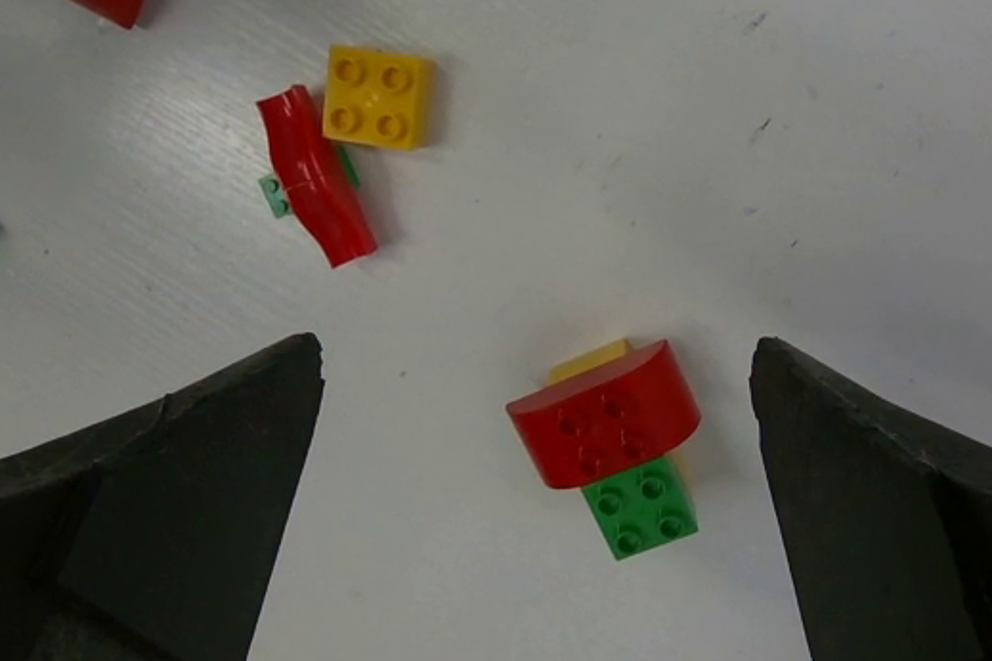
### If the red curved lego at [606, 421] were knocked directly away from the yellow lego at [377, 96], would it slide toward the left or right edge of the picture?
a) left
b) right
b)

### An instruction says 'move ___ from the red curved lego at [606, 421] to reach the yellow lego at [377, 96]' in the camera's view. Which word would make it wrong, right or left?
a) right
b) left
a)

